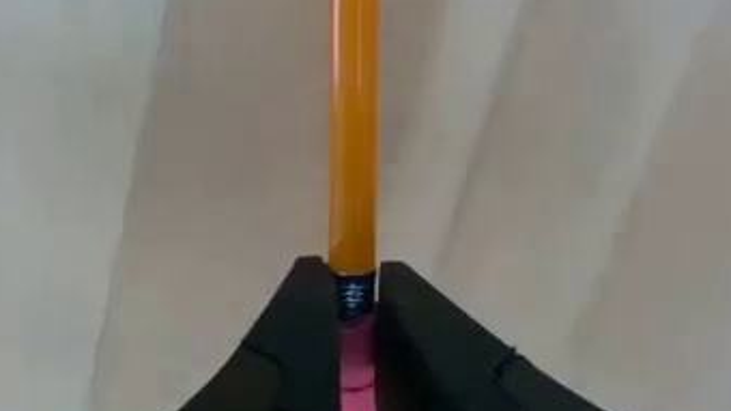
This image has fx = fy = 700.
Q1. How far is the pencil at (355, 41) from me, looking through this camera? Roughly is fine. Tell me briefly.
A1. It's about 4 inches away.

Q2. How far is point (293, 87) from me, looking through this camera? Roughly is fine. Tell me briefly.
A2. The depth is 5 inches.

Q3. How far is point (697, 218) from where the picture was taken? Roughly is fine. Tell me briefly.
A3. Maybe 5 inches.

Q4. What's the depth to point (177, 328)? Roughly is fine. Tell me briefly.
A4. I'd say 5 inches.

